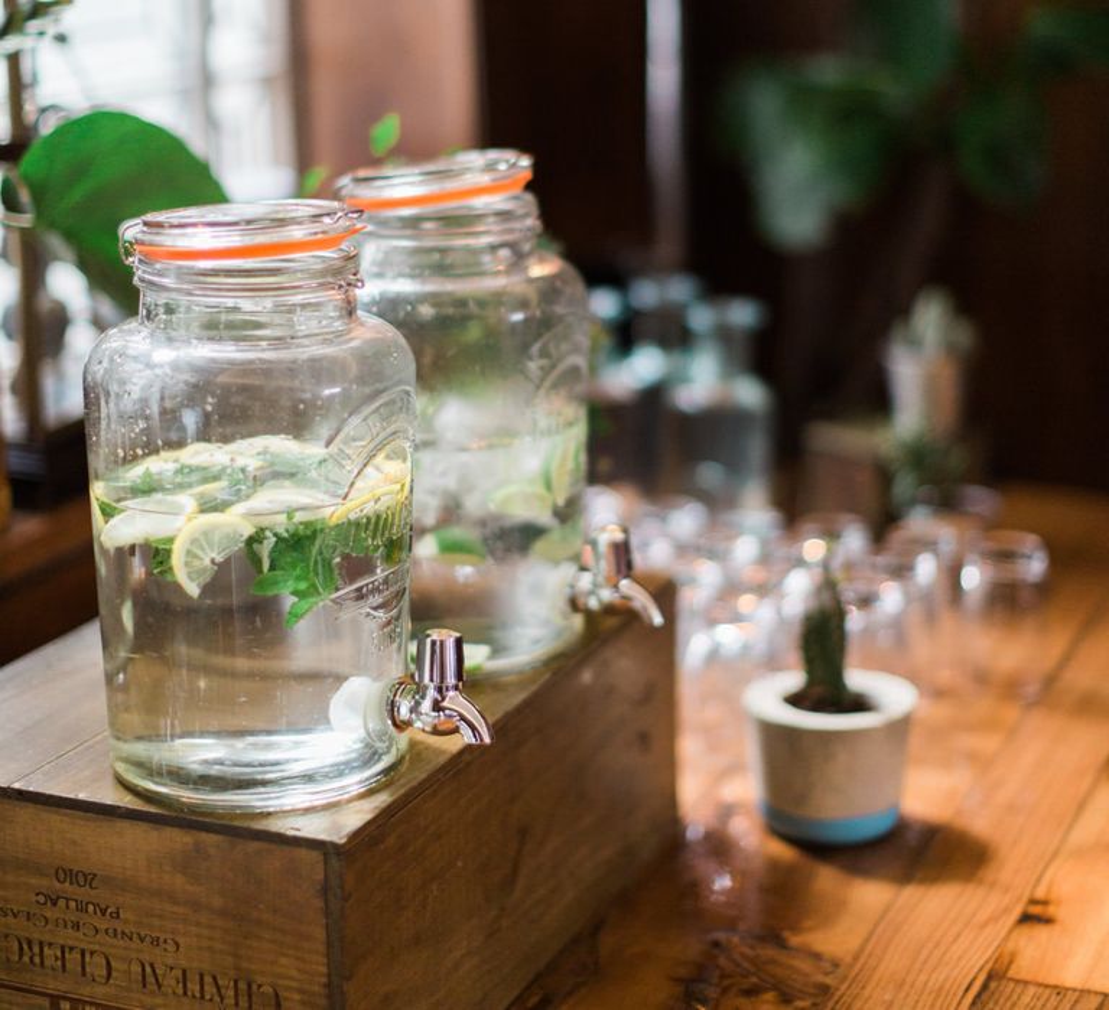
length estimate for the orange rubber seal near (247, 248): 0.1 metres.
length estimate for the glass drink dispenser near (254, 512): 0.3 metres.
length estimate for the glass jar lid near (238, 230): 0.1 metres.
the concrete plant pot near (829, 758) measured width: 0.1 metres.
